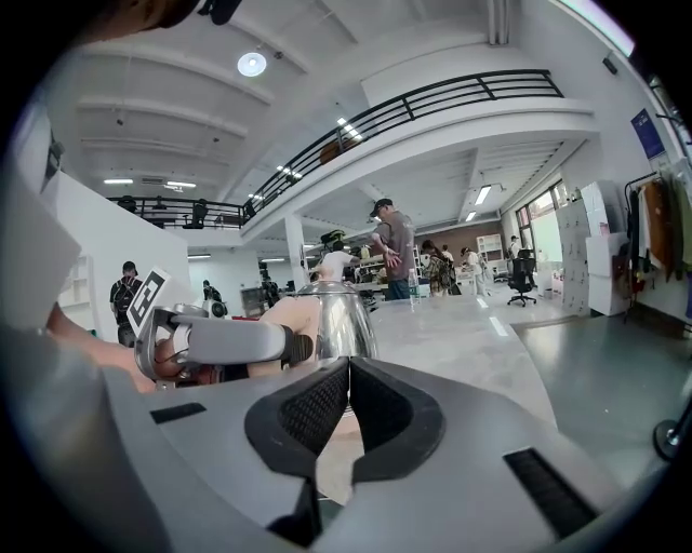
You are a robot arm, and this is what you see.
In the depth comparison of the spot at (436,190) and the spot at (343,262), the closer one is the spot at (343,262).
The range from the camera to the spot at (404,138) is 1.71 metres.
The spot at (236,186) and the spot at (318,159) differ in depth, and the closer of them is the spot at (318,159).
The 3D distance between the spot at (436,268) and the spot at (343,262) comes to 1.49 metres.
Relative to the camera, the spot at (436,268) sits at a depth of 2.44 metres.
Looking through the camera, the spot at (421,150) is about 1.65 metres away.
